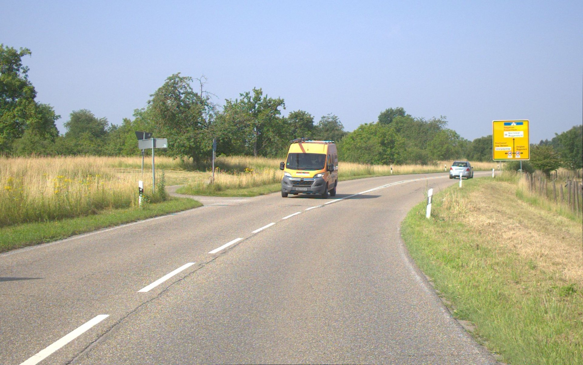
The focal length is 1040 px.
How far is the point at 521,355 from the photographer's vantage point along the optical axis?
8.44 meters

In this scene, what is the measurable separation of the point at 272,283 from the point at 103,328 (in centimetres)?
436

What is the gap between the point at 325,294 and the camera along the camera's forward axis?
12651 mm

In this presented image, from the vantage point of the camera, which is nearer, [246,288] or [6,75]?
[246,288]

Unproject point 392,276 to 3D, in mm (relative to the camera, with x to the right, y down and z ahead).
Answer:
(1482, 1396, 14928)

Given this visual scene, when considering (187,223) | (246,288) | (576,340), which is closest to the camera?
(576,340)

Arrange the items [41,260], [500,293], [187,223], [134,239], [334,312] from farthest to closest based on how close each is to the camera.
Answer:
[187,223] > [134,239] > [41,260] > [500,293] > [334,312]

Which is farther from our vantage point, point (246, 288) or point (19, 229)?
point (19, 229)

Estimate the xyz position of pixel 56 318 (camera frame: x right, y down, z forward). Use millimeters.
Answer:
(-2350, 1395, 10489)

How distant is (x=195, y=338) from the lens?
9284mm

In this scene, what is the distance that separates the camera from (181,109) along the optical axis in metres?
79.4

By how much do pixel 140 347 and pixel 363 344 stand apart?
6.28 feet

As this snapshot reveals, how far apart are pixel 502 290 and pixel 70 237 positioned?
1150cm

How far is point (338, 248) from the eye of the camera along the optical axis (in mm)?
19950

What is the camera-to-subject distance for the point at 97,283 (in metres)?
13.7

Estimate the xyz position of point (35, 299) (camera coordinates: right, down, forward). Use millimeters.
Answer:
(-2887, 1362, 11814)

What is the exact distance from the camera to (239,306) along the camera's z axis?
37.6 feet

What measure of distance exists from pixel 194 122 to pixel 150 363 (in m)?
71.7

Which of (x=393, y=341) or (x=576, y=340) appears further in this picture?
(x=393, y=341)

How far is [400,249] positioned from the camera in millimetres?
20138

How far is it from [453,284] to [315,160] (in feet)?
115

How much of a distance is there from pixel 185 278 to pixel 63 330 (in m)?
4.84

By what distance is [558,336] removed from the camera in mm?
8768
